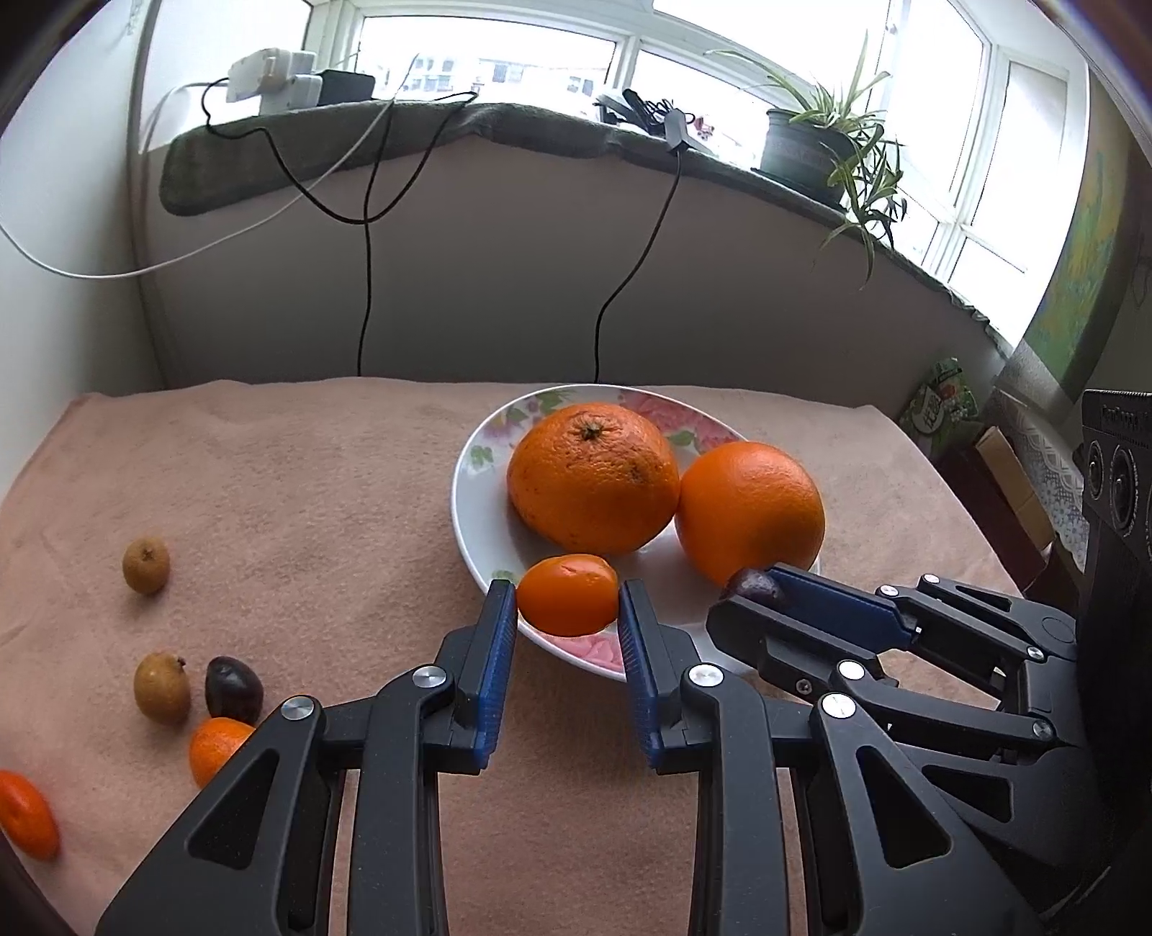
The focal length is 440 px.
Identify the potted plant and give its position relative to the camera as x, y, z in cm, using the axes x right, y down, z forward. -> (29.2, -41.7, 37.5)
